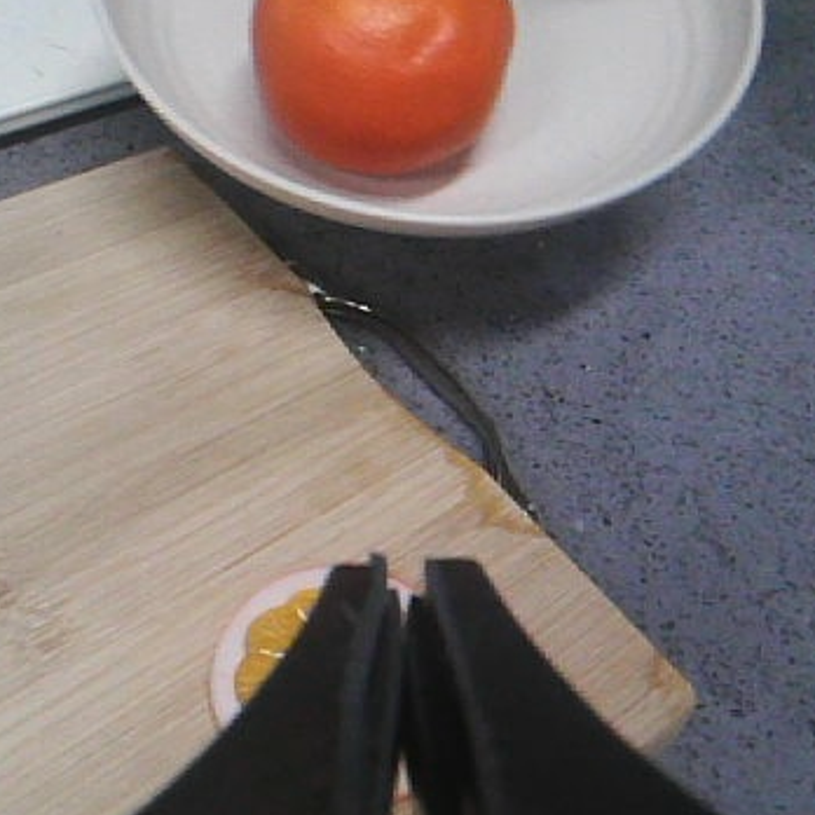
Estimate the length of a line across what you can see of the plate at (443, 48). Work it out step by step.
Real size ≈ 18.6 cm
Edges: (115, 48), (757, 48)
Size in the image = 757 − 115 = 642 px
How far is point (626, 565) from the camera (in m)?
0.309
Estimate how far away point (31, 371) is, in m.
0.308
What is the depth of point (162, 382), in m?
0.311
